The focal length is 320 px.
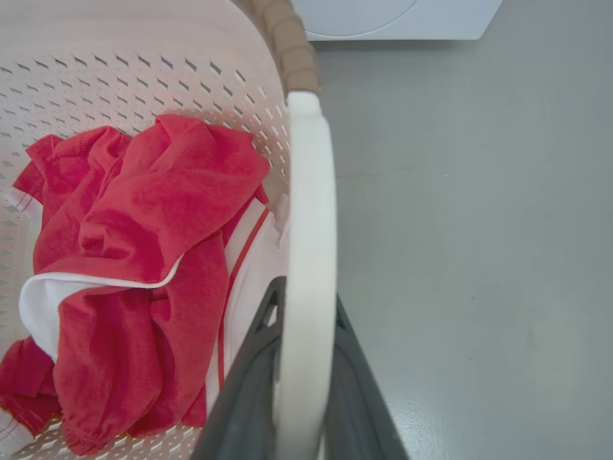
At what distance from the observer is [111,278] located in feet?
0.400

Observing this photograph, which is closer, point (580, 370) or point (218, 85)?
point (218, 85)

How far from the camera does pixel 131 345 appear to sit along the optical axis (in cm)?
13.7

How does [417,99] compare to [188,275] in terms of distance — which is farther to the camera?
[417,99]

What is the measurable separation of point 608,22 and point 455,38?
0.387 ft

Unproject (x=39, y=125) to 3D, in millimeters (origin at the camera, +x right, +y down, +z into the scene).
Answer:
(-172, -67, 189)

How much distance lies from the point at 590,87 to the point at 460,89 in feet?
0.297

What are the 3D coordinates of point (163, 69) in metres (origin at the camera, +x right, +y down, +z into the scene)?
(-0.070, -0.079, 0.149)

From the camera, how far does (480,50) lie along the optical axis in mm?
229

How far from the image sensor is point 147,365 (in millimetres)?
139

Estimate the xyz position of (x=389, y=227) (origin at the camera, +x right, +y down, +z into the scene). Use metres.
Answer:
(0.060, -0.001, 0.229)

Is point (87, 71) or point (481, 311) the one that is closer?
point (87, 71)

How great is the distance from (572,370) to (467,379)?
0.067m

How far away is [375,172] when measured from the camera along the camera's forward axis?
232 millimetres

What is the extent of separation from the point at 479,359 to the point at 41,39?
1.032 feet

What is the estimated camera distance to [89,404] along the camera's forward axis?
130 millimetres

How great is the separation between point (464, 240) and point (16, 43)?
11.17 inches

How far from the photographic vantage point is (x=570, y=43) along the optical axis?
0.731 ft

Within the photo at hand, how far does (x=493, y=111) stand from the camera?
225mm

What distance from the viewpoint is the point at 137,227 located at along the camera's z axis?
0.128 metres

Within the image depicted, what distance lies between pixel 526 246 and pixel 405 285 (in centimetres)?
8.5
